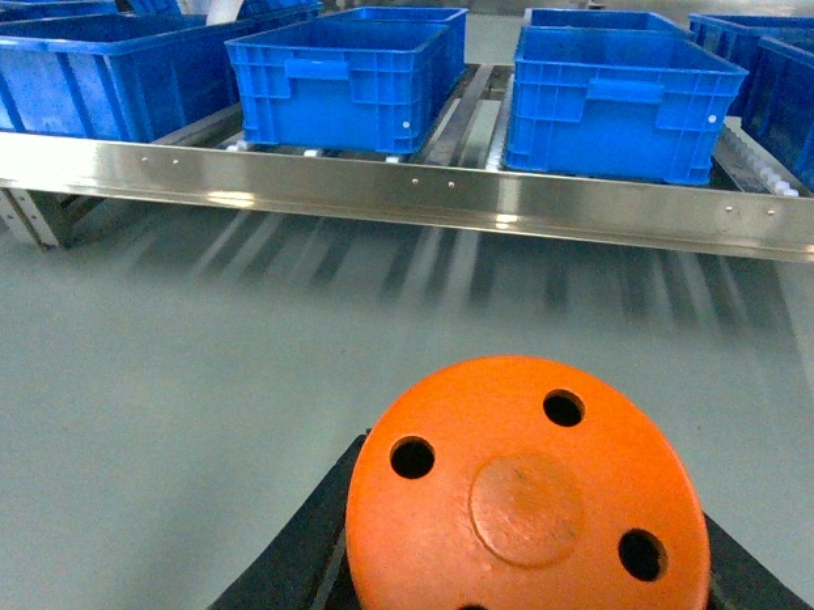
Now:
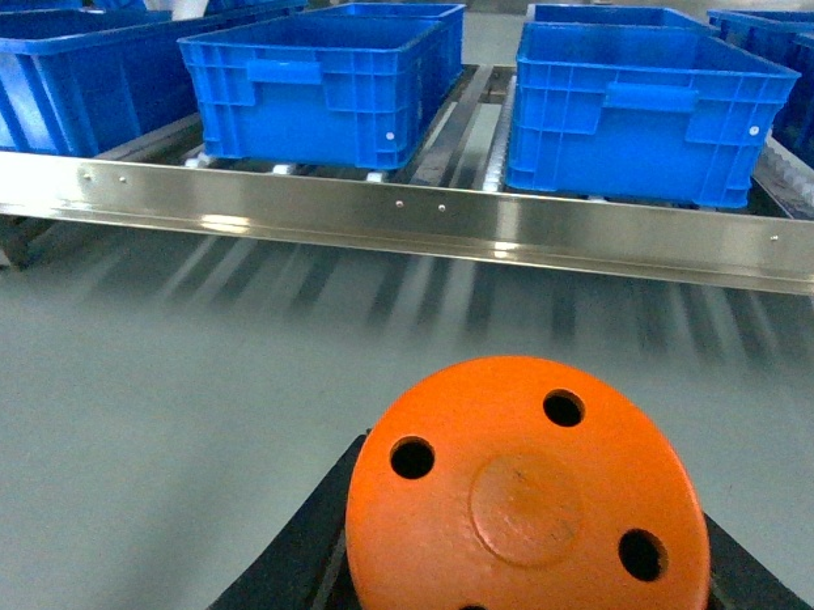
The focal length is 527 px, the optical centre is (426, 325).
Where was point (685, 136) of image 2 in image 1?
[655, 124]
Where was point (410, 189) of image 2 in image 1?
[423, 168]
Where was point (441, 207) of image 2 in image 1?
[450, 184]
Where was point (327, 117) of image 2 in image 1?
[352, 108]
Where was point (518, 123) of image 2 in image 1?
[516, 113]
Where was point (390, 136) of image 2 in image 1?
[406, 125]
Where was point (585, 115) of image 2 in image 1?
[572, 106]
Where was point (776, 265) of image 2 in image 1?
[733, 232]
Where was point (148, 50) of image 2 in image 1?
[192, 50]
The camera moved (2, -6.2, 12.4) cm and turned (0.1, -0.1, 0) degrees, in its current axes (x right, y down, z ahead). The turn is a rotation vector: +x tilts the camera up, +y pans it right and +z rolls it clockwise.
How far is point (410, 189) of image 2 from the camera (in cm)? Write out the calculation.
Match in image 1: (423, 168)
Lens distortion: small
With the camera's turn undone = (423, 168) rotated by (-0.1, 0.1, 0) degrees = (424, 169)
Disparity in y = 169 - 189 = -20 px
Pixels from centre = 169 - 325 = -156 px
Depth = (focal length * move down - pixels from centre * move ahead) / disparity = (527 * (-6.2) - (-156) * 12.4) / (-20) = (-3267.4 - (-1934.4)) / (-20) = -1333 / (-20) = 66.7 cm
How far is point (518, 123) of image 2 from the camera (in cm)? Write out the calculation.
Match in image 1: (516, 113)
Lens distortion: small
With the camera's turn undone = (516, 113) rotated by (-0.1, 0.1, 0) degrees = (517, 114)
Disparity in y = 114 - 123 = -9 px, too small to triangulate
Estimated depth: about 66.1 cm
